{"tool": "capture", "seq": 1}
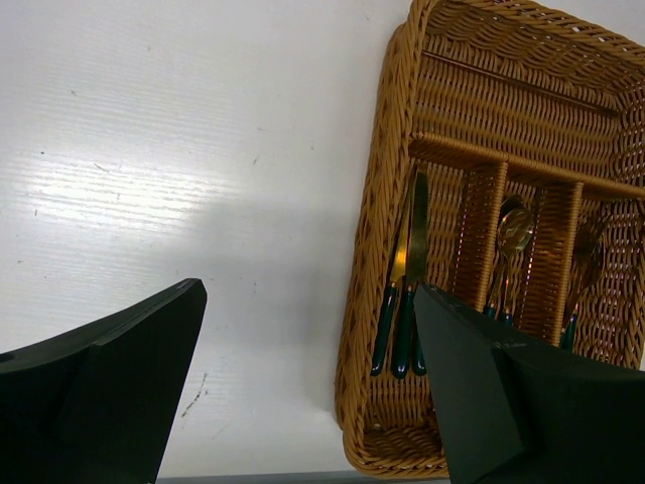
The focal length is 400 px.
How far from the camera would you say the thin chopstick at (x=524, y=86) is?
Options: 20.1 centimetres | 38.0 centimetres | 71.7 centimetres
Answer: 38.0 centimetres
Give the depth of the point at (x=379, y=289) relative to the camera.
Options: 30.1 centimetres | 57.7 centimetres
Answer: 30.1 centimetres
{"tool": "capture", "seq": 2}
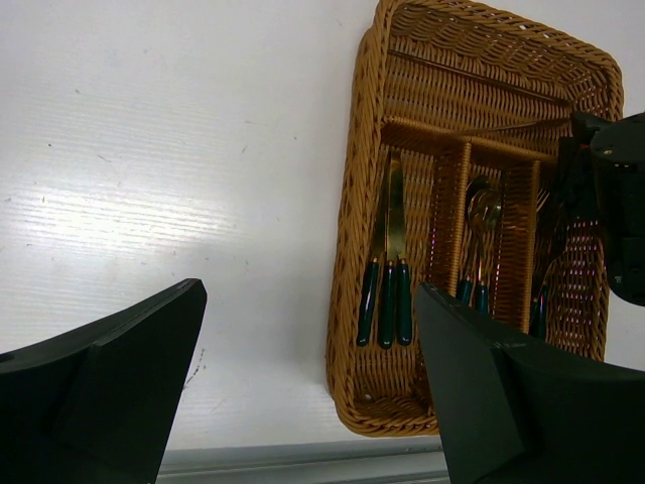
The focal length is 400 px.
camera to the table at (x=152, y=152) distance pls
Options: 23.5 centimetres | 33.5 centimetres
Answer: 33.5 centimetres
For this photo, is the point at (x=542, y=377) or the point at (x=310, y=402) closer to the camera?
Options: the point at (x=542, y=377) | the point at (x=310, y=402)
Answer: the point at (x=542, y=377)
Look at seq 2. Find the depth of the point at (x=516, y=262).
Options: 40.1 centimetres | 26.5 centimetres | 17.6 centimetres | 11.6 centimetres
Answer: 40.1 centimetres
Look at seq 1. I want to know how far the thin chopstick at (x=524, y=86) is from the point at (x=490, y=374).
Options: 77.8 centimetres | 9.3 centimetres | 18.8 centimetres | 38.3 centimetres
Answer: 38.3 centimetres
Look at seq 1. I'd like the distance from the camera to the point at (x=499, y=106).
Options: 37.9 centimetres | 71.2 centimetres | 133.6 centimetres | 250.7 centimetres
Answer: 37.9 centimetres
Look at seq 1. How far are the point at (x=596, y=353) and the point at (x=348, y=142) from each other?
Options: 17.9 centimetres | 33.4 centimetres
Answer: 33.4 centimetres
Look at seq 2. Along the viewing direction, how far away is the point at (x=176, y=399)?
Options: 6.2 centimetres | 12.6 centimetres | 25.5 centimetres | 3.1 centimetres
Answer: 12.6 centimetres
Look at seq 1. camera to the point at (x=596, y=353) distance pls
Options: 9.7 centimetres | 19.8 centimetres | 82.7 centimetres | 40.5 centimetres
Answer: 40.5 centimetres
